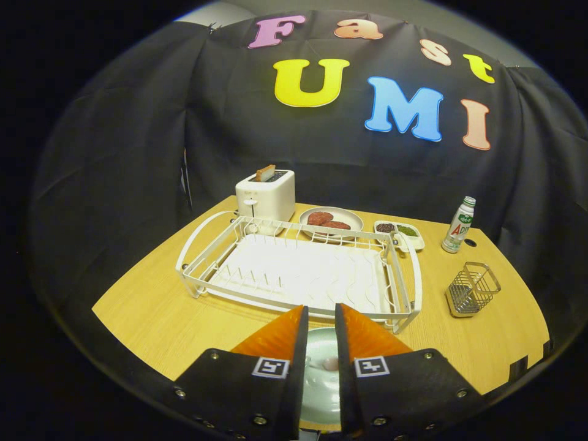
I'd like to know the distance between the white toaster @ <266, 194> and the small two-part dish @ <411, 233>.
18.2 inches
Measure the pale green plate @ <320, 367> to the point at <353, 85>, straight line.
39.7 inches
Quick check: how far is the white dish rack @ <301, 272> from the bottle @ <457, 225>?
18.2 inches
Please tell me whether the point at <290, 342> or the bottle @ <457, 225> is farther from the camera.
The bottle @ <457, 225>
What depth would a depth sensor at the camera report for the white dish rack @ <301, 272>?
16.1 inches
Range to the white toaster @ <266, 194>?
19.2 inches
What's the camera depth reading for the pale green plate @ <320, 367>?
7.8 inches
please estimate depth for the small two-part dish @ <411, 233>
22.0 inches
